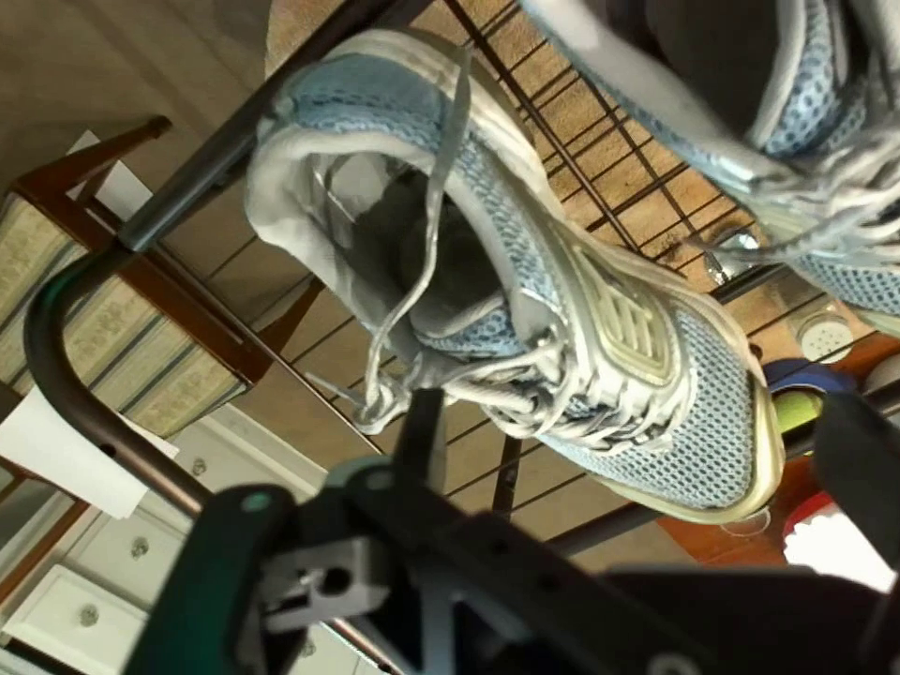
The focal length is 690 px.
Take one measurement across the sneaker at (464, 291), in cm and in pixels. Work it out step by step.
Physical size ≈ 23.2 cm
Edges: (275, 102), (694, 520)
Size in pixels = √((694 - 275)² + (520 - 102)²) = 592 px
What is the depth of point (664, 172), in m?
0.48
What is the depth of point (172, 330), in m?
1.25
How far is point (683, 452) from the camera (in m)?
0.28
